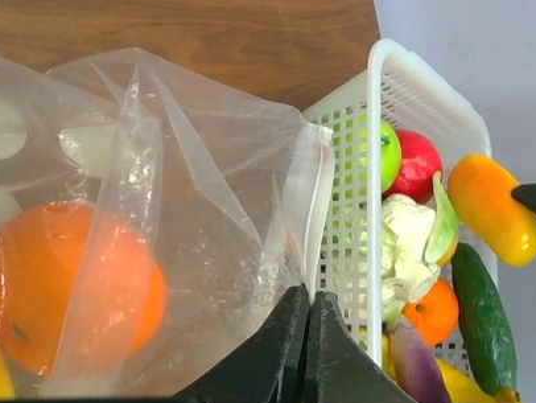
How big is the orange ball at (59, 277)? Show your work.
Actual size: about 8.0 cm
Edges: (10, 221), (127, 355)
Size in pixels = sqrt((127 - 10)^2 + (355 - 221)^2) = 178 px
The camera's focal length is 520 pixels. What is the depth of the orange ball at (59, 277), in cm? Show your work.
Depth = focal length * actual size / size in pixels = 520 * 8.0 / 178 = 23.4 cm
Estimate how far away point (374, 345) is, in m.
0.329
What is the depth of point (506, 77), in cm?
59.5
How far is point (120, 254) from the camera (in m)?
0.234
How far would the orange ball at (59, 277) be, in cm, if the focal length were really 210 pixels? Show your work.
Depth = focal length * actual size / size in pixels = 210 * 8.0 / 178 = 9.4 cm
